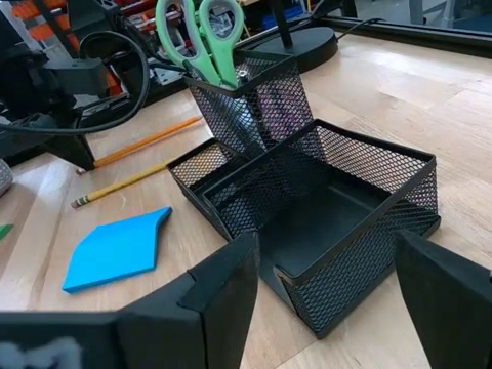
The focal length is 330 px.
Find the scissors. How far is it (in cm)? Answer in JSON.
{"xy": [218, 73], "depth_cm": 28.4}
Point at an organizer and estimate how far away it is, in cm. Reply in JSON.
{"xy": [257, 113], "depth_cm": 23.0}
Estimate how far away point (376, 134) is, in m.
0.309
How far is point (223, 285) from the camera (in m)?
0.068
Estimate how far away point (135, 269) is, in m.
0.255
